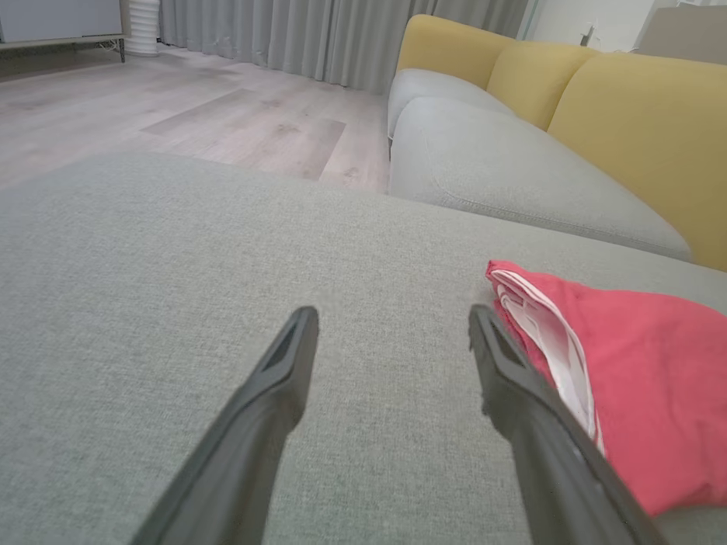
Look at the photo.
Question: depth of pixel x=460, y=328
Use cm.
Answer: 26.1 cm

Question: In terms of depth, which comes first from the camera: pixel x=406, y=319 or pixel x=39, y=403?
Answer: pixel x=39, y=403

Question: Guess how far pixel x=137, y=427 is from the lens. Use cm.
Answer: 17.7 cm

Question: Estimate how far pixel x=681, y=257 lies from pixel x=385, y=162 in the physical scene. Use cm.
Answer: 136.5 cm

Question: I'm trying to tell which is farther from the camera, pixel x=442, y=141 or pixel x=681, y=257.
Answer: pixel x=442, y=141

